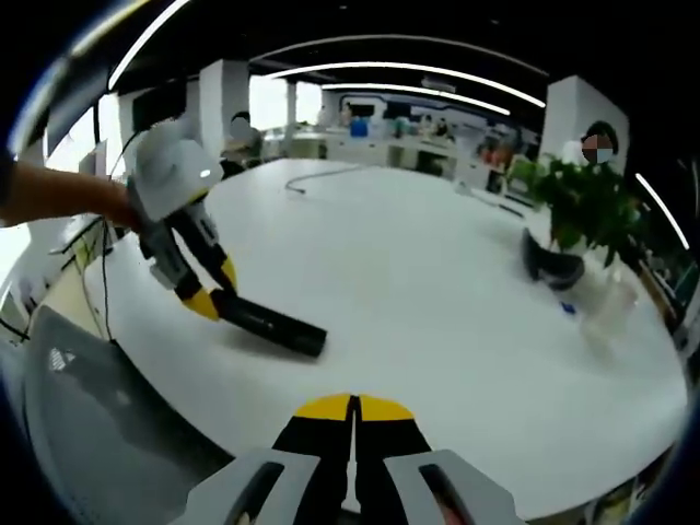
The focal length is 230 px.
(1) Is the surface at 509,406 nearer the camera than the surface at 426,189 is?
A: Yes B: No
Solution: A
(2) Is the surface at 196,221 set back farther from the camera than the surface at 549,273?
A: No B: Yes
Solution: A
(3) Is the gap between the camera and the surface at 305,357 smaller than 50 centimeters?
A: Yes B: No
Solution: A
